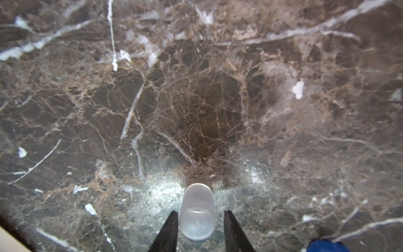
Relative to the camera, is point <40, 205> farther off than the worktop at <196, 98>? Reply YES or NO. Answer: YES
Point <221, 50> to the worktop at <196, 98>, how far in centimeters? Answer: 3
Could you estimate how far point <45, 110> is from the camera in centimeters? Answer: 11
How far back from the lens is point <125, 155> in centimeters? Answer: 11
